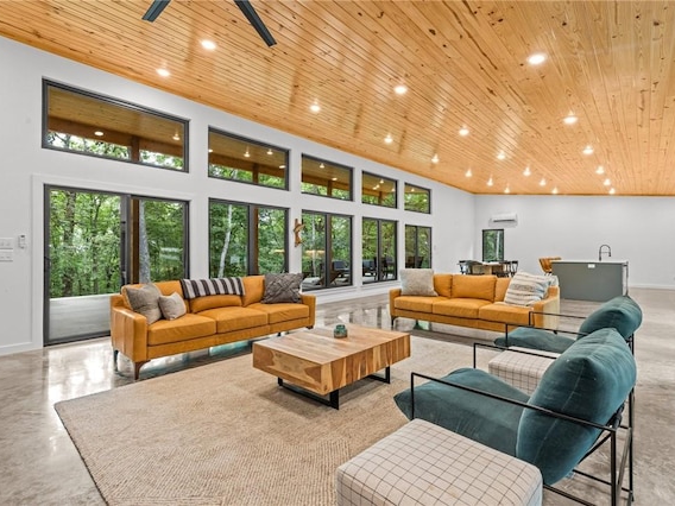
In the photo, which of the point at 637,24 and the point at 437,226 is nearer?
the point at 637,24

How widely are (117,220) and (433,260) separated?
8.99 metres

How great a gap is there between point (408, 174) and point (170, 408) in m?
9.15

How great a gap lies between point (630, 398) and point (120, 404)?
3512 mm

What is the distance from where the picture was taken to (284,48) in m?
4.04

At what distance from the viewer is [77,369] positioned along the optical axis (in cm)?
374

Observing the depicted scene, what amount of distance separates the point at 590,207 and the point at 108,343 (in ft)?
46.6

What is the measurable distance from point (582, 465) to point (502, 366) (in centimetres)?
67

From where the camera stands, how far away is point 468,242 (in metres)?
13.7

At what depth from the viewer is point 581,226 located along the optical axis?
1238 centimetres

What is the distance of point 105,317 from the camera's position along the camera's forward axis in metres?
5.40

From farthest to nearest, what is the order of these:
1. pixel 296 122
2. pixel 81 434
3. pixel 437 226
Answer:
pixel 437 226 > pixel 296 122 > pixel 81 434

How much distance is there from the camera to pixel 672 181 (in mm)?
9489

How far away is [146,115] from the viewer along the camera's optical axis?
5536 mm

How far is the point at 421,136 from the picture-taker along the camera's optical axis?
6994 mm

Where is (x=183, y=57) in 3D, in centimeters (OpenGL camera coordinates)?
(-186, 237, -442)

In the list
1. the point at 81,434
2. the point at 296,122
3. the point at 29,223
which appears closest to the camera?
the point at 81,434

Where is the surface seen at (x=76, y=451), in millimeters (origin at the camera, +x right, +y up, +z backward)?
(-1600, -1223, -2260)

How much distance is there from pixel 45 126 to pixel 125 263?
6.44ft

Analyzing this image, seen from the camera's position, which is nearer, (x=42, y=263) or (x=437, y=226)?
(x=42, y=263)

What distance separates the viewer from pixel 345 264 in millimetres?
8857

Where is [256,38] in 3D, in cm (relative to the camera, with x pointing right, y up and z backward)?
(-87, 229, -389)

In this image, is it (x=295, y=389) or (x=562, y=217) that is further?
(x=562, y=217)
